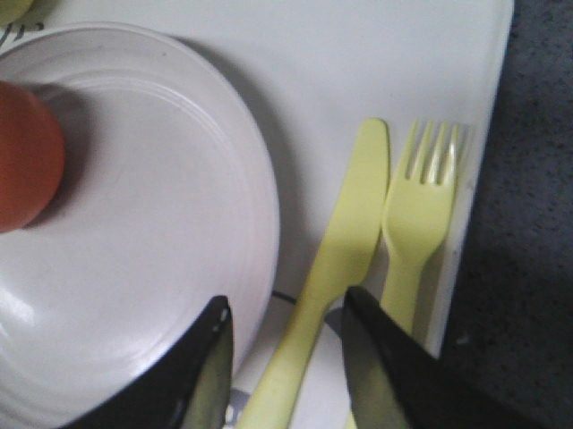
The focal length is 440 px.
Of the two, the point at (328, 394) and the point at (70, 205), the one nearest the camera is the point at (328, 394).
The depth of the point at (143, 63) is 0.222 m.
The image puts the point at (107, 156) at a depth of 0.216 m.
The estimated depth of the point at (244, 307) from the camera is 0.183 m.
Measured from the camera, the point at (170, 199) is 0.204 m away.
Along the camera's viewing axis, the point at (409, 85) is 0.188 m out.
